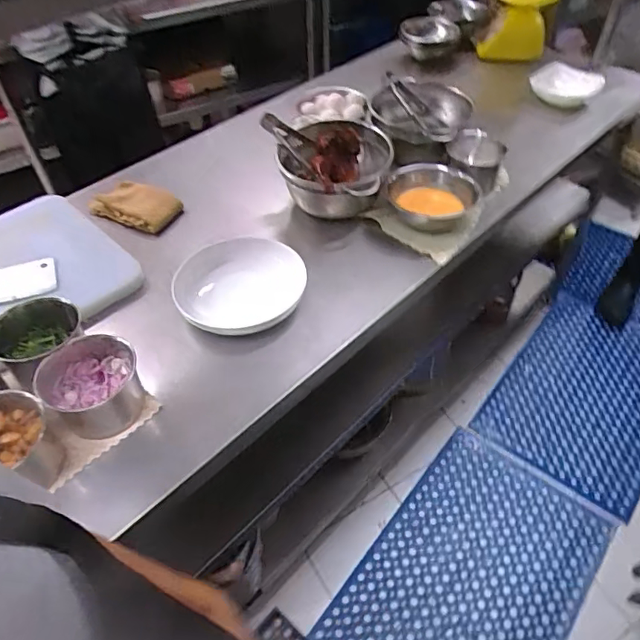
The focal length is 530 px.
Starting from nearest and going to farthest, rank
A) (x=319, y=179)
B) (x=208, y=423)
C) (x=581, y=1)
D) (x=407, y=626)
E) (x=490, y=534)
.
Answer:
(x=208, y=423), (x=319, y=179), (x=407, y=626), (x=490, y=534), (x=581, y=1)

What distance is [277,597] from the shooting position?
1410mm

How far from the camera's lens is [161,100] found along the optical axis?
215.3 cm

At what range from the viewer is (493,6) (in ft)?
5.370

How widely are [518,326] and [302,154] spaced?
4.225 feet

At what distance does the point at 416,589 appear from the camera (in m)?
1.443

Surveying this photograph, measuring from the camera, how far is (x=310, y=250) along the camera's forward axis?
107.0 cm

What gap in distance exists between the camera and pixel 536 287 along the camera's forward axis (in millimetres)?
2077

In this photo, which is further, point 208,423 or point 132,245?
point 132,245

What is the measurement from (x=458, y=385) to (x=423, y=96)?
1040 mm

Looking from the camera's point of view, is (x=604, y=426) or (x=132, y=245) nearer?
(x=132, y=245)

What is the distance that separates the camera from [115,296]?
36.90 inches

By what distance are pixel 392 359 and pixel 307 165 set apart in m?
0.438

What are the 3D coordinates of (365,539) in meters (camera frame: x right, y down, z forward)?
(0.130, 0.624, 1.507)

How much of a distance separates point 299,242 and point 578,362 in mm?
1388

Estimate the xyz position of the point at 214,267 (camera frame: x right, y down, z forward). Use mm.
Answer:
(-181, -90, 910)

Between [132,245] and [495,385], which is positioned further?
[495,385]

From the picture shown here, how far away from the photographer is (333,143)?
1.049 m

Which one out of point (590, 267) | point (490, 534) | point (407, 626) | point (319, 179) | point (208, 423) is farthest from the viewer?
point (590, 267)

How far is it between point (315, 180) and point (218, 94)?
4.498ft

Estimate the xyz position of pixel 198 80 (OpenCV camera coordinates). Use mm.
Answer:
(-533, -1047, 2317)

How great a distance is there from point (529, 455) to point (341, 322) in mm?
1143

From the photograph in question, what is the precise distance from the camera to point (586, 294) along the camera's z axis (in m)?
2.184
